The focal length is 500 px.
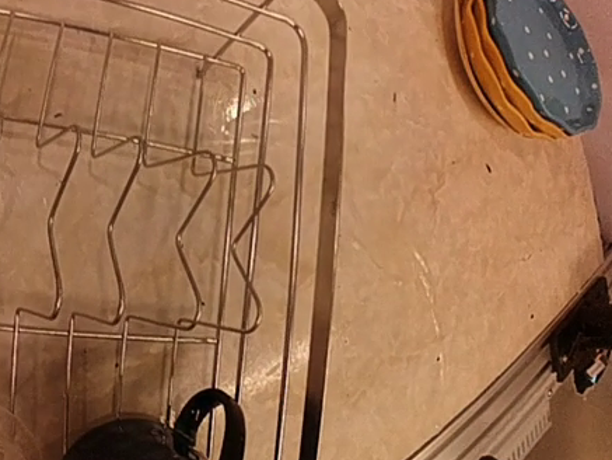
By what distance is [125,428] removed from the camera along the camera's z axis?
0.214 meters

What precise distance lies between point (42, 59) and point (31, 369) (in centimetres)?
18.2

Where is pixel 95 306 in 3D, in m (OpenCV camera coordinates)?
(-0.120, 0.044, 0.265)

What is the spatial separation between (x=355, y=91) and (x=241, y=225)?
0.504 feet

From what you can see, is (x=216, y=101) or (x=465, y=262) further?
(x=465, y=262)

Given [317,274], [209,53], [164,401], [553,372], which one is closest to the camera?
[164,401]

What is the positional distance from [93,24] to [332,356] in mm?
284

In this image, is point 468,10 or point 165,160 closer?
point 165,160

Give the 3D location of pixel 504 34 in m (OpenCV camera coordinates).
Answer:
(0.198, -0.191, 0.436)

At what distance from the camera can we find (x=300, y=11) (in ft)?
1.207

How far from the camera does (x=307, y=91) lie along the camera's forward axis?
0.365 metres

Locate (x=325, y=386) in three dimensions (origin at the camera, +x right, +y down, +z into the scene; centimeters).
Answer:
(1.6, 11.5, 35.5)

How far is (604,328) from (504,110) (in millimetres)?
332

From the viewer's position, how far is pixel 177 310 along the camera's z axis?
11.58 inches

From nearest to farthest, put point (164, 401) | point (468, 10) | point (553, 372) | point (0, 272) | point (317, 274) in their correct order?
point (0, 272) < point (164, 401) < point (317, 274) < point (468, 10) < point (553, 372)

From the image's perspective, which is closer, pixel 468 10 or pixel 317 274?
pixel 317 274

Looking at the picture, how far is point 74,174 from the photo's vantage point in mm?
263

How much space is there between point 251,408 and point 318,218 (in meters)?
0.143

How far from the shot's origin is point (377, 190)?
397 mm

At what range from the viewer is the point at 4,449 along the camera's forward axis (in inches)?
6.94

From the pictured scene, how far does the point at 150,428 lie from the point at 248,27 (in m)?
0.275

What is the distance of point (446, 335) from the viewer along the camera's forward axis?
0.437 metres

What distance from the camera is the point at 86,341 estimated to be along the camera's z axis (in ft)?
0.854
